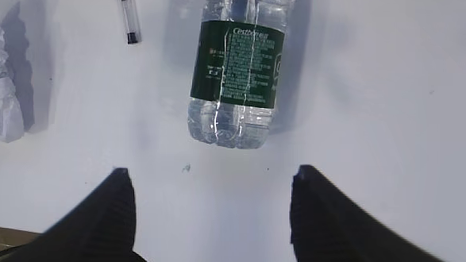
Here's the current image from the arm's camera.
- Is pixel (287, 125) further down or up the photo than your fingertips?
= up
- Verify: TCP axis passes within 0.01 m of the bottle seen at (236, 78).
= no
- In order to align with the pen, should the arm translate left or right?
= left
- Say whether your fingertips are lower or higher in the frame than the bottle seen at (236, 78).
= lower
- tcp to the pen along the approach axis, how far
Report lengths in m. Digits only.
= 0.220
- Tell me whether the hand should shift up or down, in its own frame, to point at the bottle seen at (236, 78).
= down
